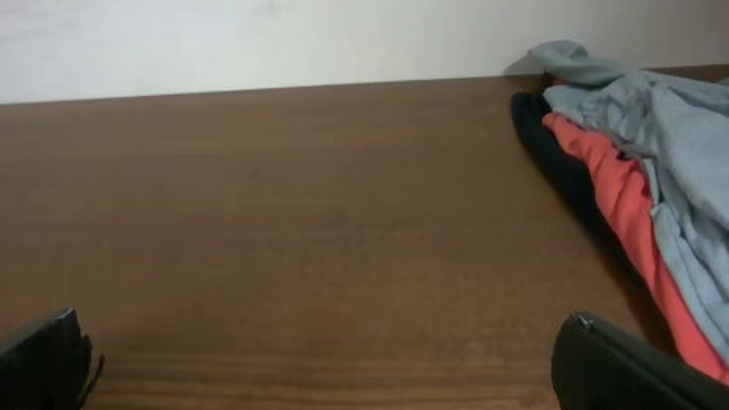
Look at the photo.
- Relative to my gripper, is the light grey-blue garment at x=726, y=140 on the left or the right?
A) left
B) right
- B)
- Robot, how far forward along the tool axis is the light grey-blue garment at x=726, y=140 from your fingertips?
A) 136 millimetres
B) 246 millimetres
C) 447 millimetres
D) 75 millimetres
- B)
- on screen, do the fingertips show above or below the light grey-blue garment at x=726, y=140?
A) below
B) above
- A)
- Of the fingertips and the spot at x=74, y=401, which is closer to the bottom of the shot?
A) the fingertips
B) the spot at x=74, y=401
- B)
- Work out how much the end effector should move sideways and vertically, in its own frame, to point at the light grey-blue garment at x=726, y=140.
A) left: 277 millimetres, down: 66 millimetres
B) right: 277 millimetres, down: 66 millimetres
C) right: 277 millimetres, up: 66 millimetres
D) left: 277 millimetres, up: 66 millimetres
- B)
